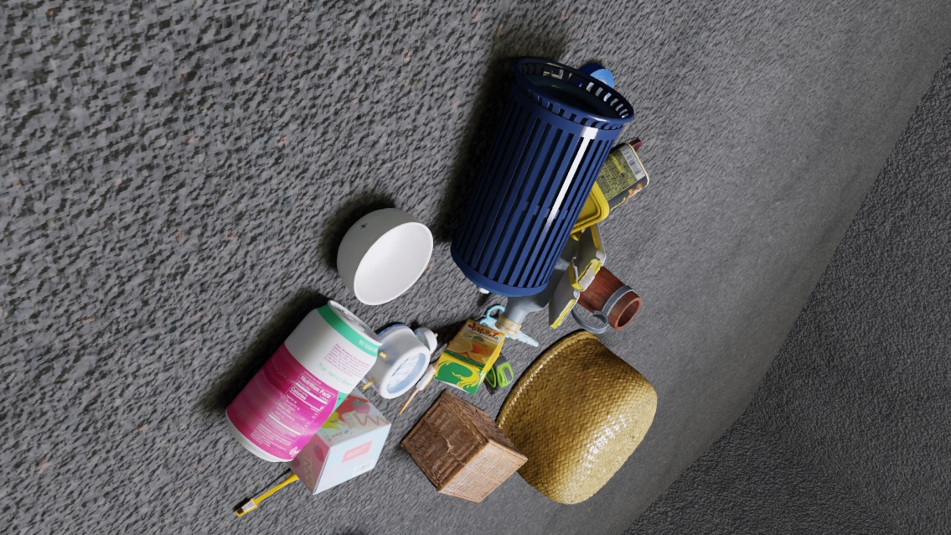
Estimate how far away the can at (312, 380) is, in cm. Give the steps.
Opposite edges: (359, 318), (247, 449)
Physical size ≈ 18.4 cm
Size in pixels = sqrt((359 - 247)^2 + (449 - 318)^2) = 172 px
Focal length ≈ 770 px
Distance = focal length * physical size / size in pixels = 770 * 18.4 / 172 = 82.4 cm
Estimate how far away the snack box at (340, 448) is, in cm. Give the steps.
Opposite edges: (379, 411), (309, 491)
Physical size ≈ 12.7 cm
Size in pixels = sqrt((379 - 309)^2 + (491 - 411)^2) = 106 px
Distance = focal length * physical size / size in pixels = 770 * 12.7 / 106 = 92.3 cm
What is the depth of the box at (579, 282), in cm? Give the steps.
Opposite edges: (596, 225), (554, 328)
Physical size ≈ 15.7 cm
Size in pixels = sqrt((596 - 554)^2 + (328 - 225)^2) = 111 px
Distance = focal length * physical size / size in pixels = 770 * 15.7 / 111 = 108.9 cm
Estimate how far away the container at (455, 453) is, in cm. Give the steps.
Opposite edges: (428, 408), (498, 487)
Physical size ≈ 16.8 cm
Size in pixels = sqrt((498 - 428)^2 + (487 - 408)^2) = 106 px
Distance = focal length * physical size / size in pixels = 770 * 16.8 / 106 = 122.0 cm
